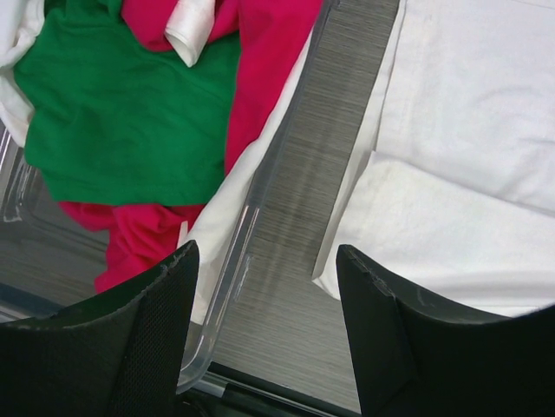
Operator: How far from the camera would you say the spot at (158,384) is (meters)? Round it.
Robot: 0.09 m
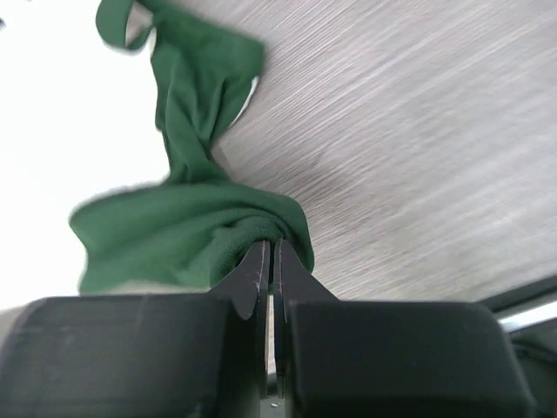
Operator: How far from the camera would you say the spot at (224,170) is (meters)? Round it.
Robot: 0.29 m
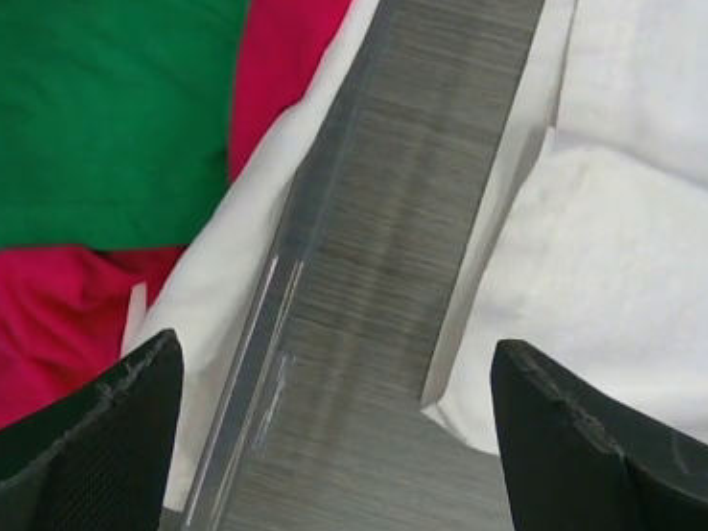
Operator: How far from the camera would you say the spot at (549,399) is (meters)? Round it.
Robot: 0.11 m
